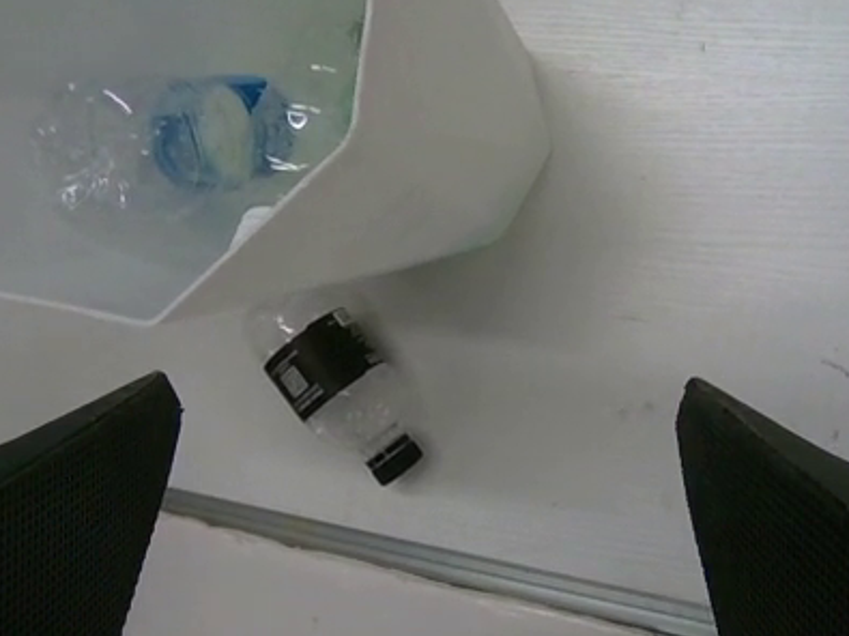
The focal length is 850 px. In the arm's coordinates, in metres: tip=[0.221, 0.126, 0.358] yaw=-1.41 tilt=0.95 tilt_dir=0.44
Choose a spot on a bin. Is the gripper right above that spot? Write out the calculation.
Bin: at (439, 112)
Where the gripper would land: (672, 331)
Error right in the picture ≈ -0.054 m
Error up in the picture ≈ 0.083 m
Picture right, in the arm's axes = (cos(yaw), sin(yaw)) = (cos(-1.41), sin(-1.41)) = (0.160, -0.987)
Picture up, in the arm's axes = (-sin(yaw), cos(yaw)) = (0.987, 0.160)
Move = error right * picture right + error up * picture up = -0.054 * (0.160, -0.987) + 0.083 * (0.987, 0.160) = (0.073, 0.067) m
Goal = tip + move = (0.221, 0.126) + (0.073, 0.067) = (0.294, 0.193) m
Length of the move = sqrt(0.073^2 + 0.067^2) = 0.099 m
Lined up (within 0.02 m)? 0.099 >= 0.02, so no
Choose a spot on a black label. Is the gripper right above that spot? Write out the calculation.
Black label: at (332, 387)
Where the gripper would land: (672, 331)
Error right in the picture ≈ -0.188 m
Error up in the picture ≈ -0.034 m
Picture right, in the arm's axes = (cos(yaw), sin(yaw)) = (cos(-1.41), sin(-1.41)) = (0.160, -0.987)
Picture up, in the arm's axes = (-sin(yaw), cos(yaw)) = (0.987, 0.160)
Move = error right * picture right + error up * picture up = -0.188 * (0.160, -0.987) + (-0.034) * (0.987, 0.160) = (-0.064, 0.180) m
Goal = tip + move = (0.221, 0.126) + (-0.064, 0.180) = (0.157, 0.306) m
Length of the move = sqrt((-0.064)^2 + 0.180^2) = 0.191 m
Lined up (within 0.02 m)? 0.191 >= 0.02, so no
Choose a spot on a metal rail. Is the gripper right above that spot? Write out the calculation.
Metal rail: at (478, 566)
Where the gripper would land: (672, 331)
Error right in the picture ≈ -0.116 m
Error up in the picture ≈ -0.147 m
Picture right, in the arm's axes = (cos(yaw), sin(yaw)) = (cos(-1.41), sin(-1.41)) = (0.160, -0.987)
Picture up, in the arm's axes = (-sin(yaw), cos(yaw)) = (0.987, 0.160)
Move = error right * picture right + error up * picture up = -0.116 * (0.160, -0.987) + (-0.147) * (0.987, 0.160) = (-0.164, 0.091) m
Goal = tip + move = (0.221, 0.126) + (-0.164, 0.091) = (0.057, 0.217) m
Length of the move = sqrt((-0.164)^2 + 0.091^2) = 0.188 m
Lined up (within 0.02 m)? 0.188 >= 0.02, so no
